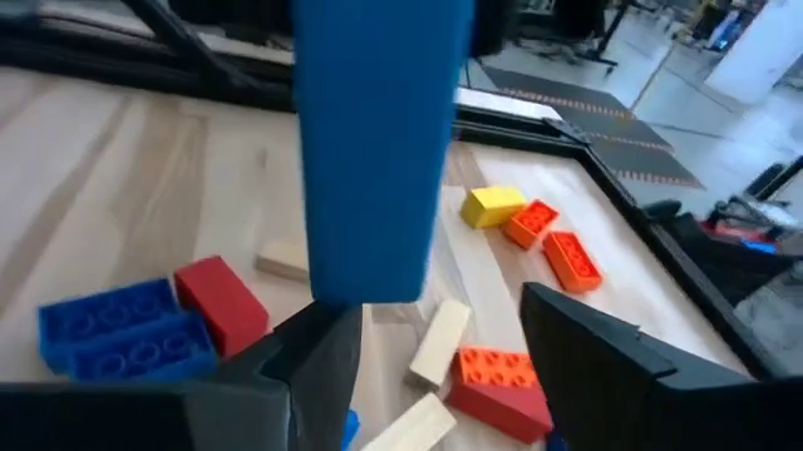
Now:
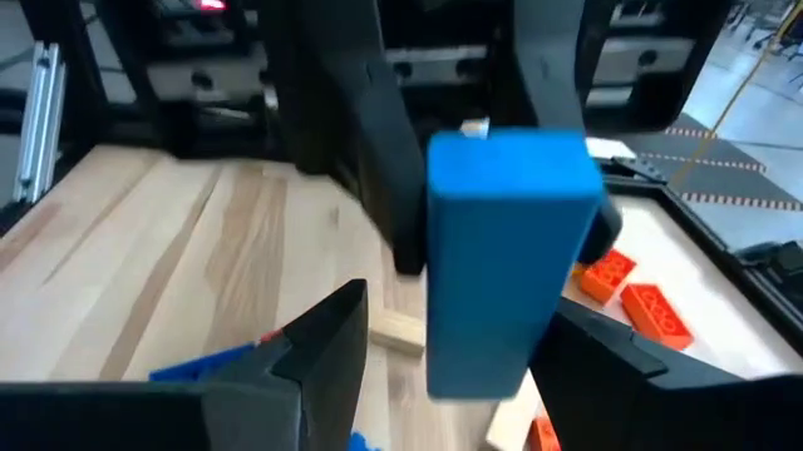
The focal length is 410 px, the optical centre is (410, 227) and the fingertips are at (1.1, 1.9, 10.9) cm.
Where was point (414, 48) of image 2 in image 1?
out of view
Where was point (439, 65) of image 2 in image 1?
out of view
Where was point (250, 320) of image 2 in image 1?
[164, 257]
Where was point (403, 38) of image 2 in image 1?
out of view
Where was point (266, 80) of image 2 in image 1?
out of view
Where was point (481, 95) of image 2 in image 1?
out of view
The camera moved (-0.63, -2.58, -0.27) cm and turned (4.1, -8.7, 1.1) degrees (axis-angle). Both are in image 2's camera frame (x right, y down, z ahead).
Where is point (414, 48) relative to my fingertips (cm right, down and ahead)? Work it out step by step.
Match in image 1: out of view, so can't triangulate
Depth ~ 12.9 cm
Right of the camera = (x - centre x) * depth / focal length = (414 - 410) * 12.9 / 410 = 0.1 cm
Down from the camera = (y - centre y) * depth / focal length = (48 - 227) * 12.9 / 410 = -5.6 cm
Offset = (right, down, depth) - fingertips = (0.1, -5.6, 12.9) - (1.1, 1.9, 10.9) = (-1.0, -7.5, 2.0) cm
Would closing now pinch that exact spot? no
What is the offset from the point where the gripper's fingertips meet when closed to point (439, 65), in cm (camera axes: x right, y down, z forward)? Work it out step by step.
Match in image 1: out of view, so can't triangulate
Depth ~ 12.9 cm
Right of the camera = (x - centre x) * depth / focal length = (439 - 410) * 12.9 / 410 = 0.9 cm
Down from the camera = (y - centre y) * depth / focal length = (65 - 227) * 12.9 / 410 = -5.1 cm
Offset = (right, down, depth) - fingertips = (0.9, -5.1, 12.9) - (1.1, 1.9, 10.9) = (-0.2, -7.0, 2.0) cm
Would closing now pinch that exact spot? no
